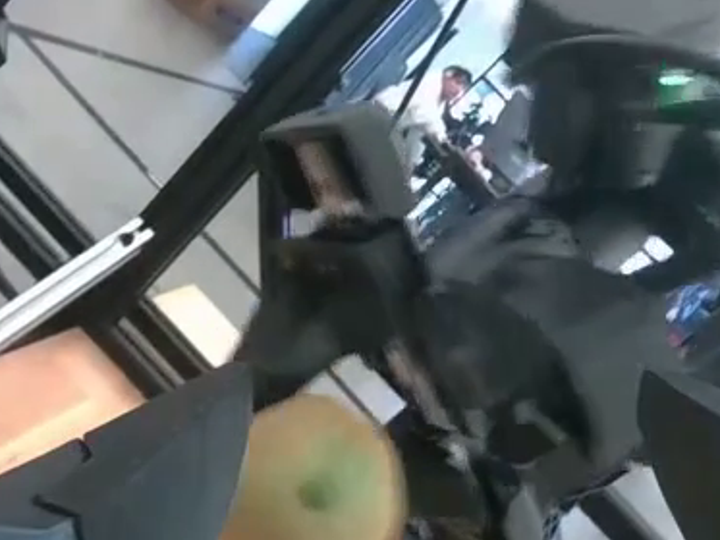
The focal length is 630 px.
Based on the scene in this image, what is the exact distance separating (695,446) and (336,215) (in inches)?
5.37

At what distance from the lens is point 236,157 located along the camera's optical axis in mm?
469

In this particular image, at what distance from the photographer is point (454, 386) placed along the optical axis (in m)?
0.204

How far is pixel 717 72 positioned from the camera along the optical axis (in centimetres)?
18.0

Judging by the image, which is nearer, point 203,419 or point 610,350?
point 203,419

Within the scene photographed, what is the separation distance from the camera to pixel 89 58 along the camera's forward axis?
311.0cm

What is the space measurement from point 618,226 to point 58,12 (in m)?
3.539

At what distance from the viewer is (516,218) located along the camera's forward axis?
225 mm

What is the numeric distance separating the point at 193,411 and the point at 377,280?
0.105 meters

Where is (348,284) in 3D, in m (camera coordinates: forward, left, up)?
(0.196, 0.003, -0.005)

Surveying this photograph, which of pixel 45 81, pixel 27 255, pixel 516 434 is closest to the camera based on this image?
pixel 516 434

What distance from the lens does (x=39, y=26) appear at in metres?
2.877

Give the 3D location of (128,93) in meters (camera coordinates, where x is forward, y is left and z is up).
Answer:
(3.141, 1.124, 0.862)

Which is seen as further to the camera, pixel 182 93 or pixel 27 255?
pixel 182 93

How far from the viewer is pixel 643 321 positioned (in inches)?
7.01

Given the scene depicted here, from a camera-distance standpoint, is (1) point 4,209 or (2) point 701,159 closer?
(2) point 701,159

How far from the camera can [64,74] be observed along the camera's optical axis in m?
2.778

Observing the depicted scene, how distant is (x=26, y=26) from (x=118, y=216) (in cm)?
115.2

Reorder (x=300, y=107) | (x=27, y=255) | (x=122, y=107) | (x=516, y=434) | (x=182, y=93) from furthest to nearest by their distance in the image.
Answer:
1. (x=182, y=93)
2. (x=122, y=107)
3. (x=27, y=255)
4. (x=300, y=107)
5. (x=516, y=434)

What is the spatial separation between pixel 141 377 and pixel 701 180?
451 millimetres

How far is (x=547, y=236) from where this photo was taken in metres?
0.216

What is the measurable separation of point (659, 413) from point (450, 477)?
0.136 m

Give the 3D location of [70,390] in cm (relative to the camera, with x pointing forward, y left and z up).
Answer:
(47.5, 21.3, -9.0)
